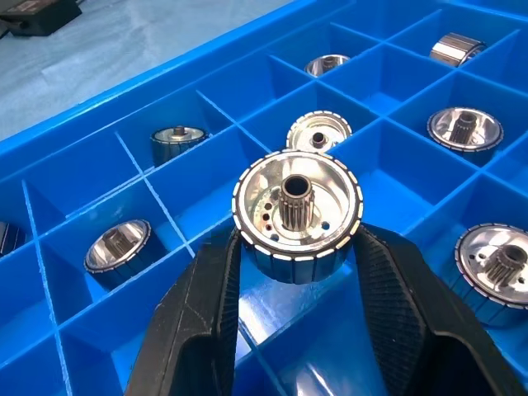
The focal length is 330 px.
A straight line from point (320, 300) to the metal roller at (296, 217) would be 4 cm long.
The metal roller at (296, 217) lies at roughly 9 cm from the camera.
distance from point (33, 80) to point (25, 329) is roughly 34 cm
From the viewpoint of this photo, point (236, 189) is 10 cm away.
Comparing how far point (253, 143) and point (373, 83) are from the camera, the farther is point (373, 83).
